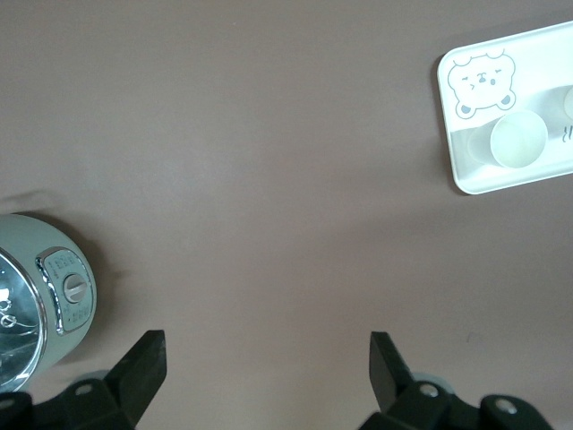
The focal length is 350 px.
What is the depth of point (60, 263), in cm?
48.2
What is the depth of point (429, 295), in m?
0.572
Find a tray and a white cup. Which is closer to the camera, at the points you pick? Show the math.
Tray: pixel (496, 78), depth ≈ 52.4 cm
White cup: pixel (512, 141), depth ≈ 47.4 cm
Compare the depths: 47.4 < 52.4
Answer: white cup
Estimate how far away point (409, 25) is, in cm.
51.6
